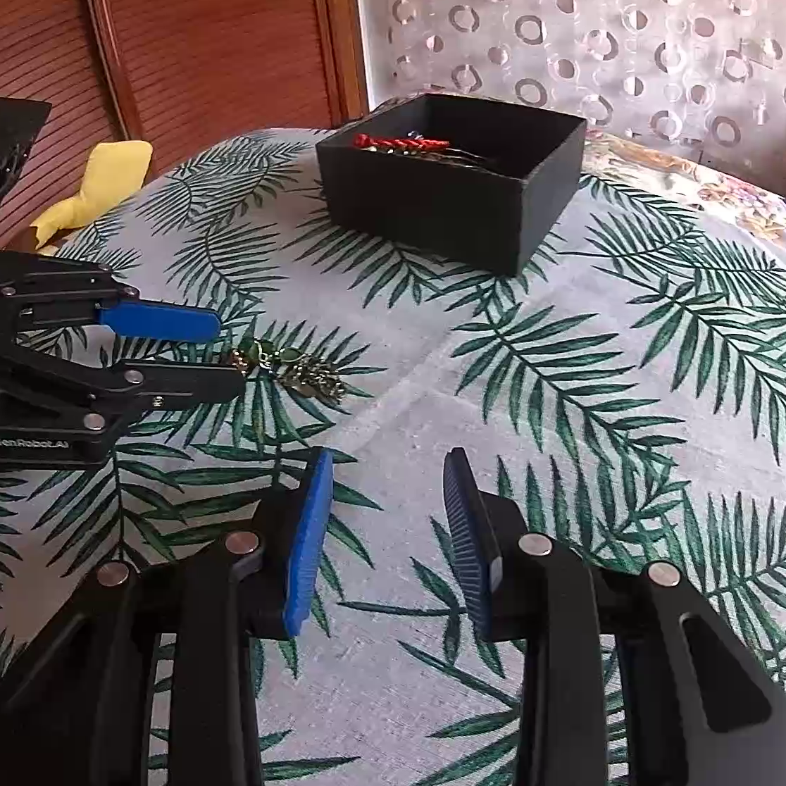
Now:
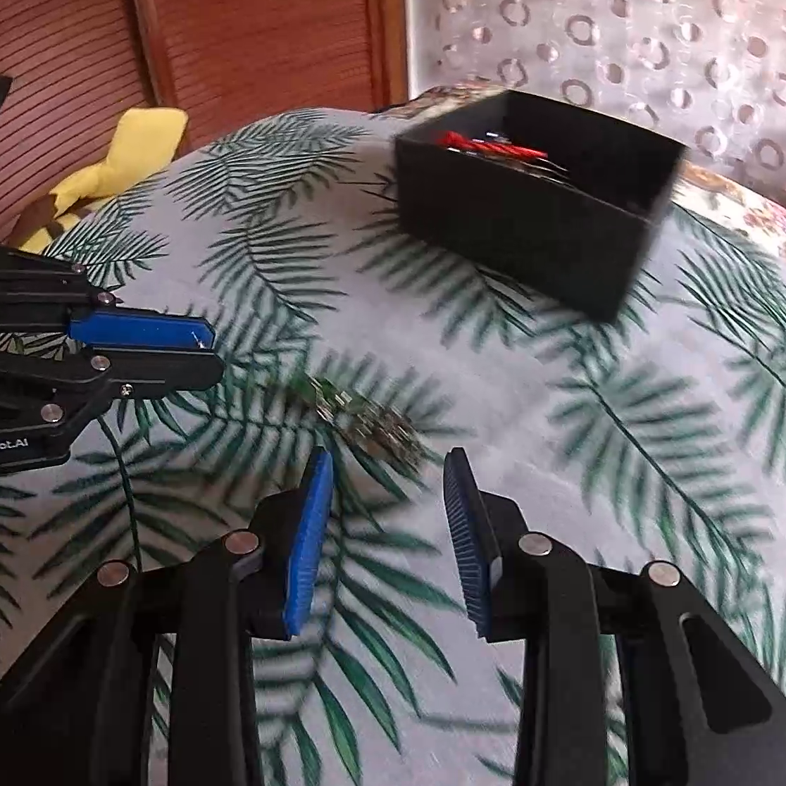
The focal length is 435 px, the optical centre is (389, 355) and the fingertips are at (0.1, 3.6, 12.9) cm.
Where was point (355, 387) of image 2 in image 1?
[290, 344]
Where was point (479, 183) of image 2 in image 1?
[389, 174]
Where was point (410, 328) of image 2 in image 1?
[337, 298]
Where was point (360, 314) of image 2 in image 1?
[297, 292]
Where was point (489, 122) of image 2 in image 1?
[412, 124]
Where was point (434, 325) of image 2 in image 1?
[358, 293]
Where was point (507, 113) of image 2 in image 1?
[427, 114]
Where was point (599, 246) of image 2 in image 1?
[492, 212]
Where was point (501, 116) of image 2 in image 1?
[423, 117]
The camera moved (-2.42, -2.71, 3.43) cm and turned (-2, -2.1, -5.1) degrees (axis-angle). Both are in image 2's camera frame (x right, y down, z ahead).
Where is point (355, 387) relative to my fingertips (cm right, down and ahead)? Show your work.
In image 1: (290, 344)
Lens distortion: small
With the camera's turn undone = (290, 344) rotated by (2, 2.1, 5.1) degrees = (308, 321)
Disparity in y = 321 − 387 = -66 px
Pixels from centre = 321 − 355 = -34 px
Depth = (focal length × move down − pixels from centre × move ahead) ÷ disparity = (435 × (-2.71) − (-34) × 3.43) ÷ (-66) = (-1178.85 − (-116.62)) ÷ (-66) = -1062.23 ÷ (-66) = 16.1 cm
Right of the camera = (x − centre x) × depth ÷ focal length = (355 − 389) × 16.1 ÷ 435 = -1.3 cm
Down from the camera = (y − centre y) × depth ÷ focal length = (387 − 355) × 16.1 ÷ 435 = 1.2 cm
Offset = (right, down, depth) − fingertips = (-1.3, 1.2, 16.1) − (0.1, 3.6, 12.9) = (-1.4, -2.4, 3.2) cm
Between the fingers? no
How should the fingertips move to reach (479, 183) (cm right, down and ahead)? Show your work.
In image 1: (389, 174)
Lens distortion: too large to triangulate
Depth ≈ 17.6 cm
Right of the camera ≈ 4.0 cm
Down from the camera ≈ -7.5 cm
Offset = (right, down, depth) − fingertips = (4.0, -7.5, 17.6) − (0.1, 3.6, 12.9) = (3.9, -11.1, 4.7) cm
Between the fingers? no
